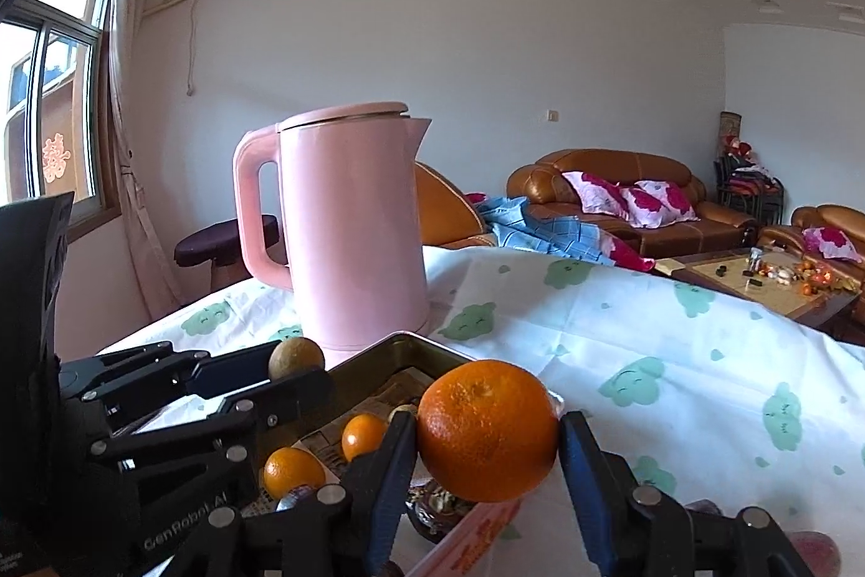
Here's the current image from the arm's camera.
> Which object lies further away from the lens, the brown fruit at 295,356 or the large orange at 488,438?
the brown fruit
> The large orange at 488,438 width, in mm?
about 42 mm
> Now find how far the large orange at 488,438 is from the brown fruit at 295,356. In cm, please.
about 10.4 cm
